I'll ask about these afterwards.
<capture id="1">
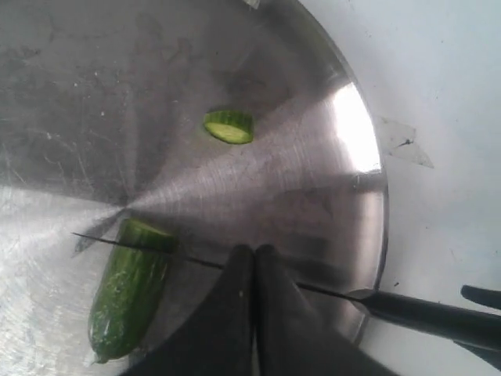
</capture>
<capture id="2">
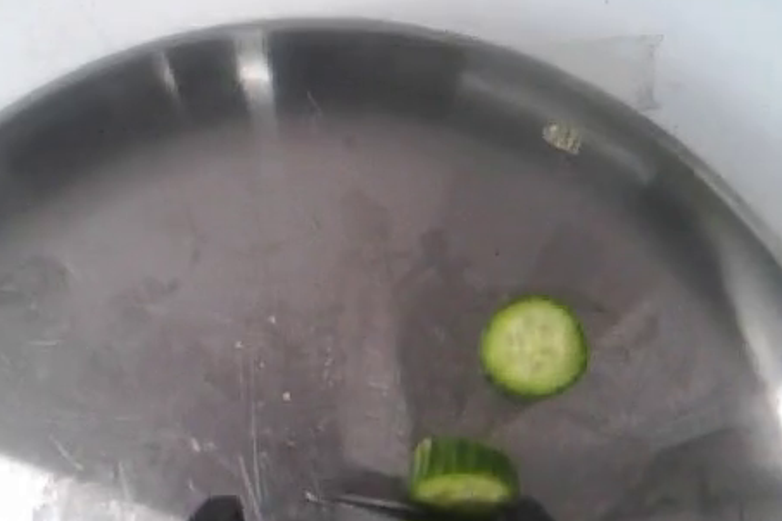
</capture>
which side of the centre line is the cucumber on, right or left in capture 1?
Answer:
Left
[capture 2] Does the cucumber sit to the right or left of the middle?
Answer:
Right
